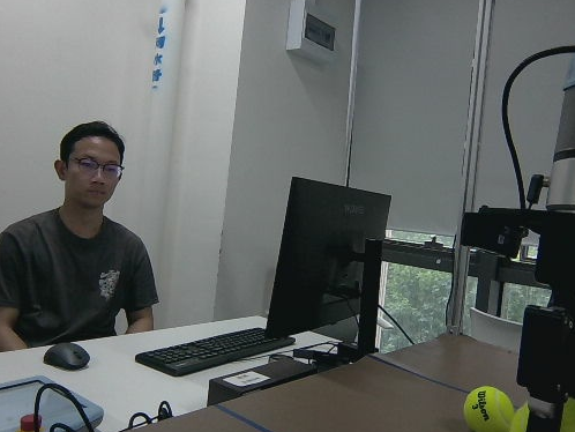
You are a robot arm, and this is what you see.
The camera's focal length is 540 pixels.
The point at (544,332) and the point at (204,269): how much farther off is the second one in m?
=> 2.06 meters.
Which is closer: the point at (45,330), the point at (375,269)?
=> The point at (375,269).
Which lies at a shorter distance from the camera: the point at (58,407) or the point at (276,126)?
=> The point at (58,407).
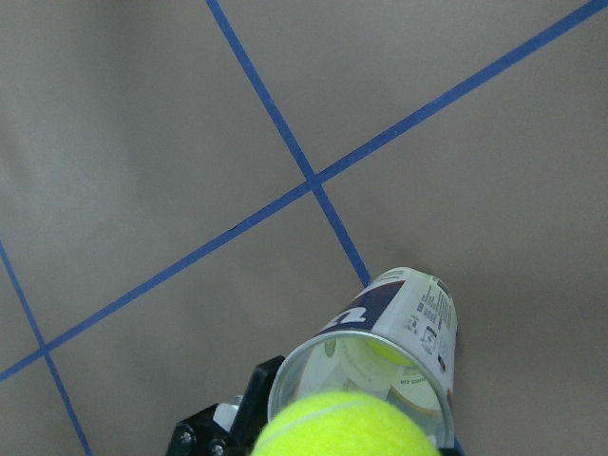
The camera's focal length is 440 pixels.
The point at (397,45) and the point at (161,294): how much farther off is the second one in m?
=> 0.10 meters.
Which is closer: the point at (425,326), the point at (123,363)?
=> The point at (425,326).
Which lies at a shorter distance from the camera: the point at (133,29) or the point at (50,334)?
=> The point at (133,29).
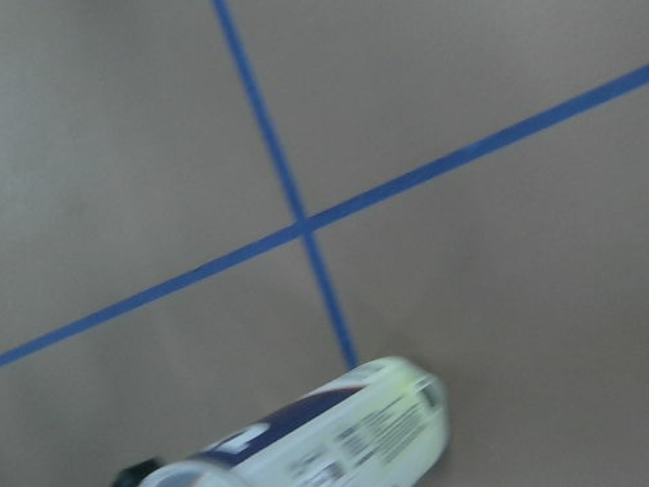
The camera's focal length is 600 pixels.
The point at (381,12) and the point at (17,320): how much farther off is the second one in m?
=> 0.12 meters.
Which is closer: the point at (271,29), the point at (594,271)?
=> The point at (594,271).
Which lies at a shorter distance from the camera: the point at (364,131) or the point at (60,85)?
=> The point at (364,131).
